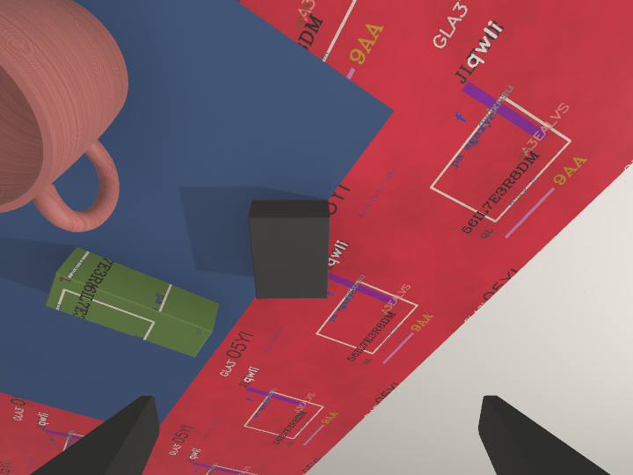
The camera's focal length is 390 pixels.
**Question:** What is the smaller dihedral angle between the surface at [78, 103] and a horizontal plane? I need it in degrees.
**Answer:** 89°

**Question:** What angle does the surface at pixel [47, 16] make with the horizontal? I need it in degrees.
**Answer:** 87°

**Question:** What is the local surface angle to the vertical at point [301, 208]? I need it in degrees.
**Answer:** 0°

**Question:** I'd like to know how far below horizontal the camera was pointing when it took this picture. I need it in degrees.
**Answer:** 56°

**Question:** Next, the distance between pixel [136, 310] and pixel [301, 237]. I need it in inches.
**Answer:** 5.0in

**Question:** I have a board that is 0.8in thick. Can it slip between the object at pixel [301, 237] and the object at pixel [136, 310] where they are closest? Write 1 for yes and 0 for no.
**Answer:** 1

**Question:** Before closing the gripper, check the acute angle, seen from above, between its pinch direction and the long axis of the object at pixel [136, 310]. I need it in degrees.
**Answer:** 32°

